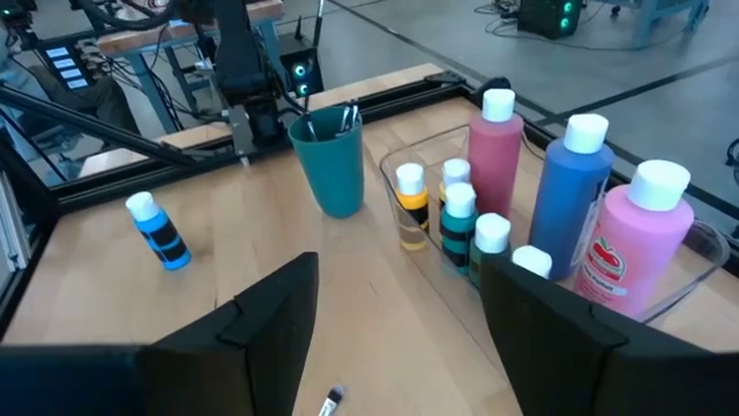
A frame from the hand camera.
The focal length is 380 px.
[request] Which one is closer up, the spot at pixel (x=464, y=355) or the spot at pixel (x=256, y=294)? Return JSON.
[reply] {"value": "spot at pixel (x=256, y=294)"}
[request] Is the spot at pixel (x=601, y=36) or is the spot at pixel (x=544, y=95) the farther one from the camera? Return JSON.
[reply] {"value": "spot at pixel (x=601, y=36)"}
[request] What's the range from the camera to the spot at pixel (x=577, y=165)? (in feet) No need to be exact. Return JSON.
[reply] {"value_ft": 1}
